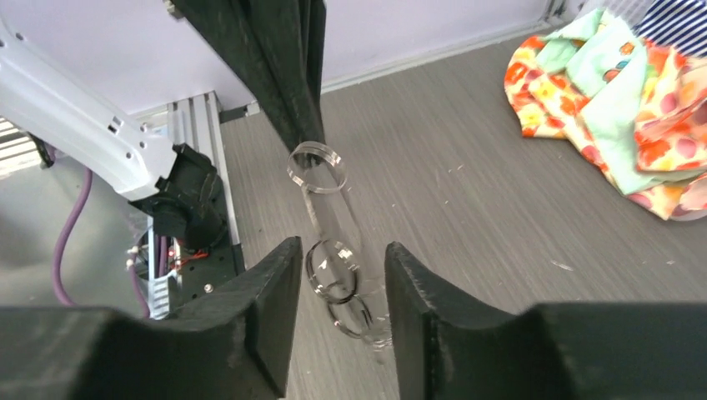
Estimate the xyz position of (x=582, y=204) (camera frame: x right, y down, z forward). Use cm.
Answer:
(31.2, 0.0, 47.8)

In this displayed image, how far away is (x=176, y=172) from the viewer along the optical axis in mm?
393

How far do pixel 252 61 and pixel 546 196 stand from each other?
1.555 ft

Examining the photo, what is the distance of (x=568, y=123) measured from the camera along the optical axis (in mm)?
514

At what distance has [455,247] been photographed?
0.463m

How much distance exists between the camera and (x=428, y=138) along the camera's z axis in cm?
56.9

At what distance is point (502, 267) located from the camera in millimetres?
443

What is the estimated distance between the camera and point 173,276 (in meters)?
0.471

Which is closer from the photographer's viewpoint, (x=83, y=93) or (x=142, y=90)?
(x=83, y=93)

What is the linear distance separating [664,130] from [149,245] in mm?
686

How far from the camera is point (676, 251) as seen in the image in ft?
1.417

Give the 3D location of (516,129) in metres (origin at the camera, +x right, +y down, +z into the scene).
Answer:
(0.261, -0.117, 0.560)

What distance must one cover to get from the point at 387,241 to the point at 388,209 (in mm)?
50

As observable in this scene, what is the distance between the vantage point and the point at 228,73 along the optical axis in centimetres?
66.3

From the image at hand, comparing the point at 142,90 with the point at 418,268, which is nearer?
the point at 418,268

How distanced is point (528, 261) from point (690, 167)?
0.210 m

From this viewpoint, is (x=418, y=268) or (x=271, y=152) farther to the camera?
(x=271, y=152)
